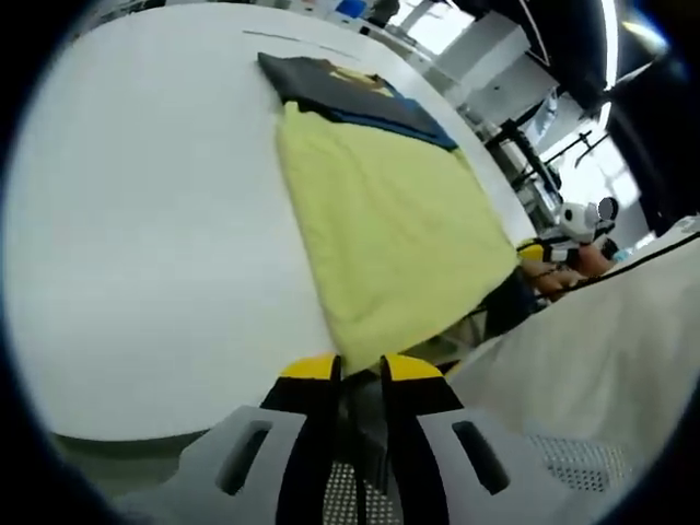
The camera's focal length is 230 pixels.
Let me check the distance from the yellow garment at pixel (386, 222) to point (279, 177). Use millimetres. 94
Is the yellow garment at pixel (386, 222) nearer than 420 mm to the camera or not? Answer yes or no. yes
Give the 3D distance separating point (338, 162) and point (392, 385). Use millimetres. 179
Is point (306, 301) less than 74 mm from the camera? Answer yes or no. no
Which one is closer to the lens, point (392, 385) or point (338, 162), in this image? point (392, 385)
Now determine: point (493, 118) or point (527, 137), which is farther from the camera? point (493, 118)
